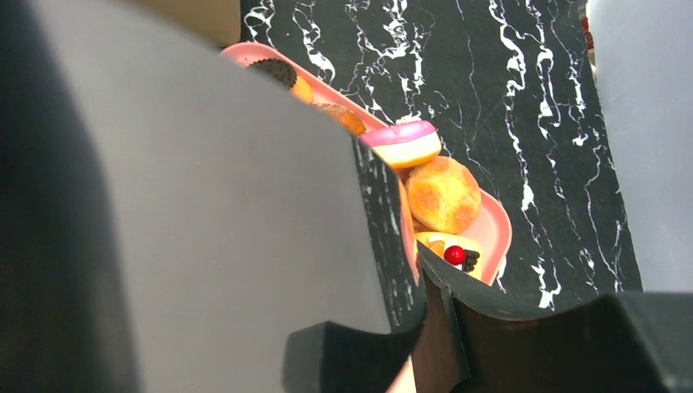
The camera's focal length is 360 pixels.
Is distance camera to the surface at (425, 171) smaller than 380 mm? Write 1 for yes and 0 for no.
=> 1
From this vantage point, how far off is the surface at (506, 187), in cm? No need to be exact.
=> 34
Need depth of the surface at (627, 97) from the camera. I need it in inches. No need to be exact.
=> 16
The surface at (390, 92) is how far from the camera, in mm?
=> 350
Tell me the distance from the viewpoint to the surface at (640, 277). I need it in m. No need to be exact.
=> 0.34
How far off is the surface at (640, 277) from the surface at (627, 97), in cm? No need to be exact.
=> 21
